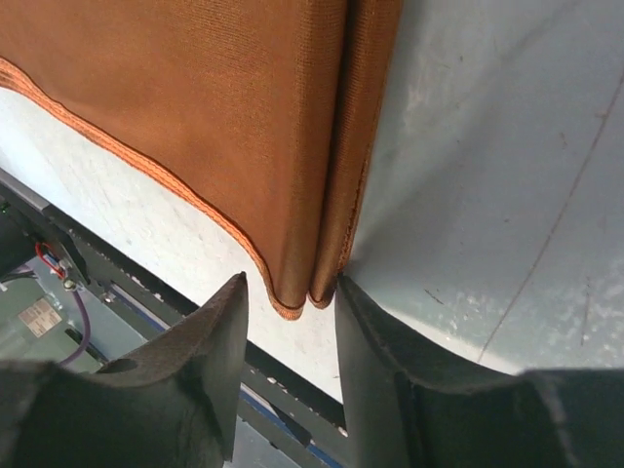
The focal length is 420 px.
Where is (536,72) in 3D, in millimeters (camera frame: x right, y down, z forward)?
(39, -28, 74)

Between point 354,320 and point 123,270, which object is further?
point 123,270

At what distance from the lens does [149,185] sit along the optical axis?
0.205 meters

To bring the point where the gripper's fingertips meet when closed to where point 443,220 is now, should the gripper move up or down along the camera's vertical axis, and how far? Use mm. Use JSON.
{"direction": "up", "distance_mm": 20}

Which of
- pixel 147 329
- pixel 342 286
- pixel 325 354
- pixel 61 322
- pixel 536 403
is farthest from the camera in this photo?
pixel 61 322

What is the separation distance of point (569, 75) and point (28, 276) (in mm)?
882

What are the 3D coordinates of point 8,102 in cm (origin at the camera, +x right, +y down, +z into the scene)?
(-19.9, -8.6, 26.5)

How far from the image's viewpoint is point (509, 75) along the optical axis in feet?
0.252

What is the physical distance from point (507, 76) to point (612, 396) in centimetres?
6.2

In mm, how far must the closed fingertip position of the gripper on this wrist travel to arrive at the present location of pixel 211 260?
78

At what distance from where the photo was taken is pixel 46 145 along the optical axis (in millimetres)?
269

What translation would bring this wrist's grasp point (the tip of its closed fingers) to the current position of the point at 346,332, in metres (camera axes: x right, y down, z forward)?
(0.017, 0.009, -0.037)

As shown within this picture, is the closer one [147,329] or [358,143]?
[358,143]

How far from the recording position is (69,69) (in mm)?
174

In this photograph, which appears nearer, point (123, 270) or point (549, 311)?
point (549, 311)

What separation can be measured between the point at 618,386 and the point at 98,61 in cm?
18.0

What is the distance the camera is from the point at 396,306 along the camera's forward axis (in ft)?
0.463

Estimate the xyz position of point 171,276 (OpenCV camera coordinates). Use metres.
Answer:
(-0.092, 0.028, 0.271)

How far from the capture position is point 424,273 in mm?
123

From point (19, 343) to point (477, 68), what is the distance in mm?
895

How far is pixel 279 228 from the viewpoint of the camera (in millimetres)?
132

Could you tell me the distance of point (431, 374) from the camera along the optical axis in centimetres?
6.9

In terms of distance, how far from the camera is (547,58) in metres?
0.072

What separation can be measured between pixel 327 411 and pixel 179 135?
17.5 cm

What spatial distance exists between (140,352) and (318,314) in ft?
0.339

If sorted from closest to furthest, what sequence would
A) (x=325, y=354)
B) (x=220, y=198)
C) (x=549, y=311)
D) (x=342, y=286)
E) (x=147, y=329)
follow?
(x=549, y=311) < (x=342, y=286) < (x=220, y=198) < (x=325, y=354) < (x=147, y=329)

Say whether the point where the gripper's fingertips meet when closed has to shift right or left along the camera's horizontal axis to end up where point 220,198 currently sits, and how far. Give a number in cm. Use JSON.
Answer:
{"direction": "left", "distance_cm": 2.7}
